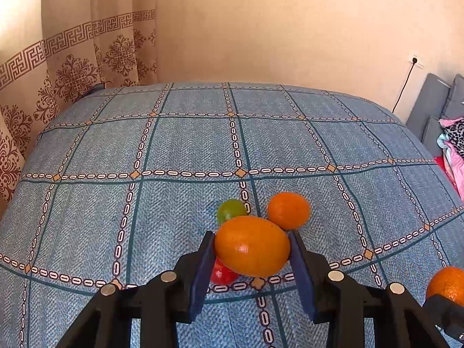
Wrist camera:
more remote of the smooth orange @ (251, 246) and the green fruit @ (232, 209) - the green fruit
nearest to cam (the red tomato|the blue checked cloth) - the red tomato
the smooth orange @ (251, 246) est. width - 4.2 cm
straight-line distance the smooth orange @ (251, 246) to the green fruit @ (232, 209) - 8.7 cm
